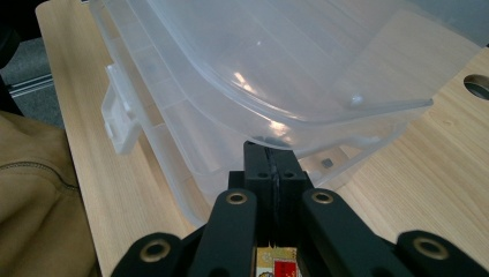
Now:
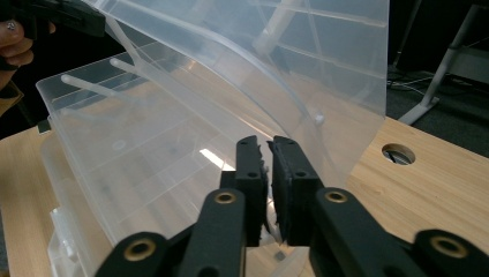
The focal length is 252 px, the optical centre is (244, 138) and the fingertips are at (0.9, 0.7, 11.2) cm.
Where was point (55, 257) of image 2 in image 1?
[109, 118]
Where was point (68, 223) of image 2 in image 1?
[124, 81]
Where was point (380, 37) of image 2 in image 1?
out of view
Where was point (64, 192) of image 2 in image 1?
[116, 52]
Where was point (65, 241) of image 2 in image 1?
[121, 95]
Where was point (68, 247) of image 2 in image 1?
[125, 103]
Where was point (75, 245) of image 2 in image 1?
[132, 102]
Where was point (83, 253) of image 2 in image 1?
[140, 115]
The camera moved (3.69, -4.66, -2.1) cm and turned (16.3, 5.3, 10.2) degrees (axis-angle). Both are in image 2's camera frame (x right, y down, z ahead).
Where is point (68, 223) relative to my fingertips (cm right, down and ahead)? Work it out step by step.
In image 1: (124, 81)
Lens distortion: small
Corrected for the turn = (124, 81) rotated by (-16.3, -5.3, -10.2) degrees = (93, 177)
Parallax in y = 177 - 223 = -46 px
Pixels from centre = 177 - 138 = 39 px
Depth = (focal length × move down - pixels from centre × move ahead) / parallax = (252 × (-4.66) - 39 × (-2.1)) / (-46) = (-1174.32 - (-81.9)) / (-46) = -1092.42 / (-46) = 23.7 cm
Right of the camera ≈ -16.7 cm
Down from the camera ≈ 8.1 cm
From the fingertips = (right, down, depth) - fingertips = (-16.7, 8.1, 23.7) - (0.9, 0.7, 11.2) = (-17.6, 7.4, 12.5) cm
Between the fingers? no
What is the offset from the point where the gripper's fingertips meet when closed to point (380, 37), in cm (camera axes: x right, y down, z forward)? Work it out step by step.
In image 1: out of view, so can't triangulate
Depth by eye ≈ 15.2 cm
Right of the camera = (x - centre x) × depth / focal length = (380 - 244) × 15.2 / 252 = 8.2 cm
Down from the camera = (y - centre y) × depth / focal length = (37 - 138) × 15.2 / 252 = -6.1 cm
From the fingertips = (right, down, depth) - fingertips = (8.2, -6.1, 15.2) - (0.9, 0.7, 11.2) = (7.3, -6.8, 4.0) cm
Between the fingers? no
